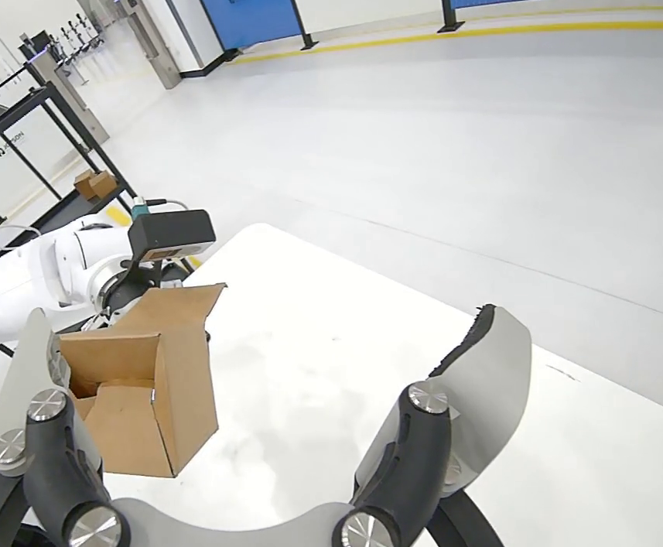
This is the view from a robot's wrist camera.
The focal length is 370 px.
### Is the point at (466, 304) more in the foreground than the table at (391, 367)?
no

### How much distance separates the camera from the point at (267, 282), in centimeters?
71.0 cm

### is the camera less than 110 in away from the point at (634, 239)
yes

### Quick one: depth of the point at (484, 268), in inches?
56.9 in

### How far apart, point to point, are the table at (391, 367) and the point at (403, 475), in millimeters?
468 mm

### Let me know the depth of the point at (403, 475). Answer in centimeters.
7.2 cm

